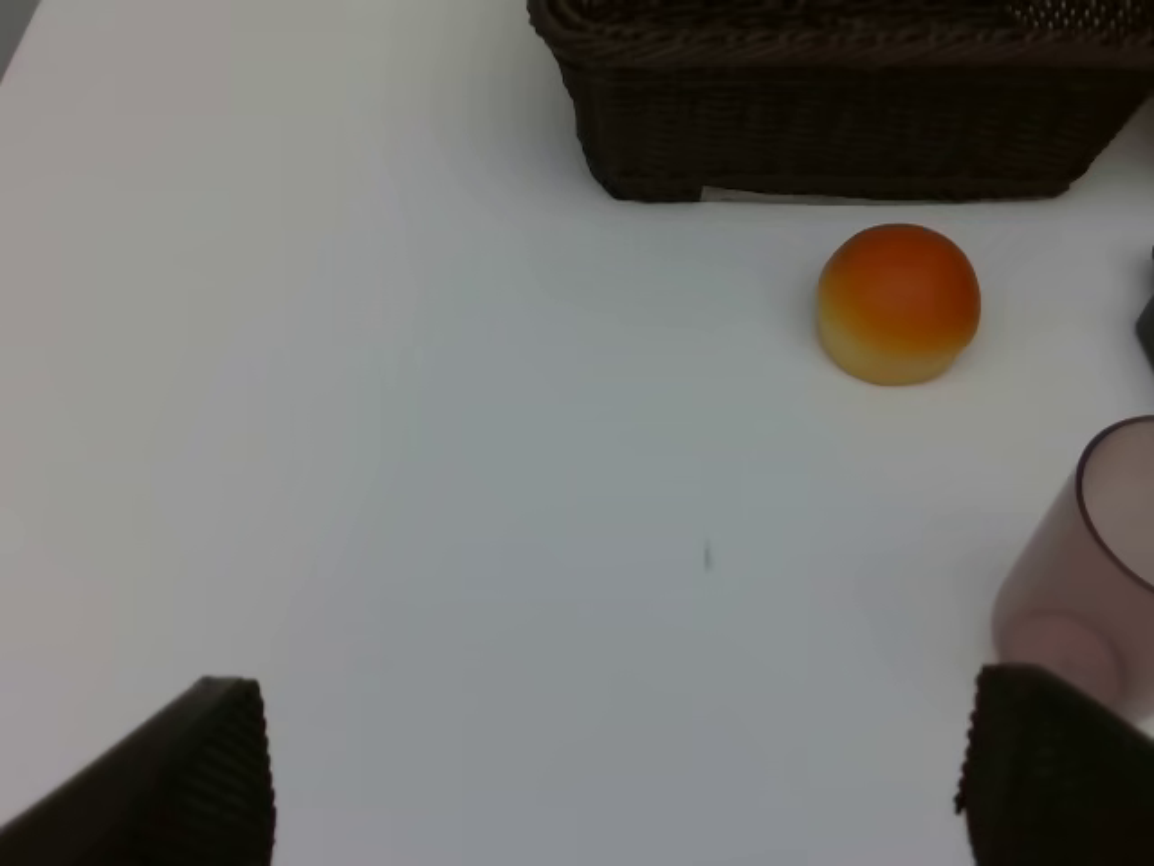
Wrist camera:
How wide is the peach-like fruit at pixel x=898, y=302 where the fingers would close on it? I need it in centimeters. 6.5
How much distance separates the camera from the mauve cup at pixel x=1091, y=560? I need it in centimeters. 30.8
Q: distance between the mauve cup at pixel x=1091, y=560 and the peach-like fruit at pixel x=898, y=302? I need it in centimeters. 16.0
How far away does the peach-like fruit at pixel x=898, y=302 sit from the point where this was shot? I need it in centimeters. 44.0
